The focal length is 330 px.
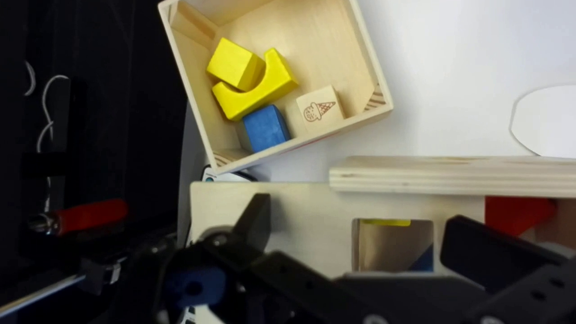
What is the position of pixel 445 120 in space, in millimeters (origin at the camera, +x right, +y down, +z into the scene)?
(117, -32, 250)

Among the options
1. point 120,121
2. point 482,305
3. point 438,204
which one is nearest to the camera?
point 482,305

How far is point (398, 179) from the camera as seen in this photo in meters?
0.128

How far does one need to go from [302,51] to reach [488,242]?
0.666 feet

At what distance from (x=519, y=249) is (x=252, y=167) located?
0.218 metres

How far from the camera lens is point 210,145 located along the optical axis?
237 mm

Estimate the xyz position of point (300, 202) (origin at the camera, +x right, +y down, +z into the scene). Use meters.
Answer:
(0.004, 0.018, 0.148)

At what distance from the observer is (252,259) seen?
3.89 inches

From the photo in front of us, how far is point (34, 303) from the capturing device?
0.608 feet

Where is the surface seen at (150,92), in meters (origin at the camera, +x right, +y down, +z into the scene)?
(-0.509, -0.257, 1.199)

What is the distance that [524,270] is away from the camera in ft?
0.292

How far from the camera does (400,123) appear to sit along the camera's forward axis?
258 mm

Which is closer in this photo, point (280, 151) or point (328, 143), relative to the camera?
point (280, 151)

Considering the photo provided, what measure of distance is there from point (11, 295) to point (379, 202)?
201 mm

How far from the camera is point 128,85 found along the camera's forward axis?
1.225 metres

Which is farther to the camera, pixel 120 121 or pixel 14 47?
pixel 120 121

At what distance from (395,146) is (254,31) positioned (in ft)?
0.498

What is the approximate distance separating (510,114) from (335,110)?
0.419 ft

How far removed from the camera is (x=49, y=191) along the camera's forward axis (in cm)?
123.9

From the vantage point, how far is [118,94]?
1.237 meters

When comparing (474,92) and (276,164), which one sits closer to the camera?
(474,92)

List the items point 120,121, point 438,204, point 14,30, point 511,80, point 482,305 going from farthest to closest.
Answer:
1. point 120,121
2. point 511,80
3. point 14,30
4. point 438,204
5. point 482,305

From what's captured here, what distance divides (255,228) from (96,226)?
0.260 meters
